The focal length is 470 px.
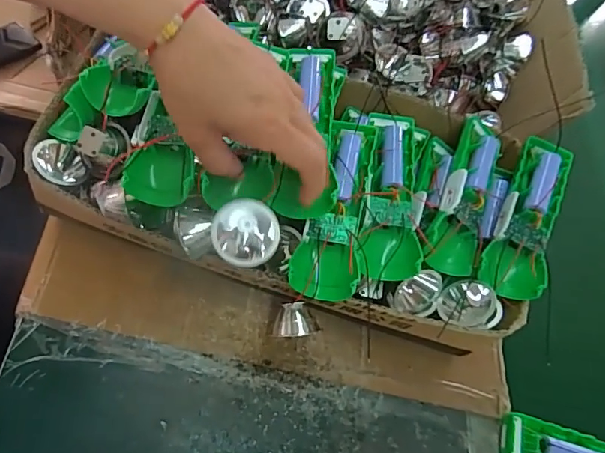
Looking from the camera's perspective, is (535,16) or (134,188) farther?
(535,16)

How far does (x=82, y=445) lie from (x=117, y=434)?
2.6 cm

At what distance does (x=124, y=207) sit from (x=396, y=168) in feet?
0.736

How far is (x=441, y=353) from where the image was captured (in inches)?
17.44

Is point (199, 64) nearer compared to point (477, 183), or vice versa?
point (199, 64)

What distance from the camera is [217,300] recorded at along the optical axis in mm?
405

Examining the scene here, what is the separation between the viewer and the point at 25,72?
652 millimetres

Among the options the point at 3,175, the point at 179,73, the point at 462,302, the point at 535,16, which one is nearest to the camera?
the point at 179,73

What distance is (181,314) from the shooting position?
0.389 metres

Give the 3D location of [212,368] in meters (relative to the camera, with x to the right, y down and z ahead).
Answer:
(-0.077, 0.120, 0.382)

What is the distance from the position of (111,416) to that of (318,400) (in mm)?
171

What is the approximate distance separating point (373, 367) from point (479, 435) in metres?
0.102

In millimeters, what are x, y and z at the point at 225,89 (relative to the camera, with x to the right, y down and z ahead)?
(-45, -77, 261)

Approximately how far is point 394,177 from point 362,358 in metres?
0.157

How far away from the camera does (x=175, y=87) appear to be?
10.11 inches

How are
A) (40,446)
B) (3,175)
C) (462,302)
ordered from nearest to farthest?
(40,446) → (462,302) → (3,175)

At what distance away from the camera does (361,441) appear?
393 millimetres

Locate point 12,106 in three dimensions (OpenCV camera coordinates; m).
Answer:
(-0.407, -0.169, 0.602)

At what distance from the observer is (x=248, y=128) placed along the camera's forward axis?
27.3 centimetres

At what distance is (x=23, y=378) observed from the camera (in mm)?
328

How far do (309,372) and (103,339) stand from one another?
17.5 centimetres

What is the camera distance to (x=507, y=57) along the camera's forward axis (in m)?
0.555

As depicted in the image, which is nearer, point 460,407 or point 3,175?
point 460,407
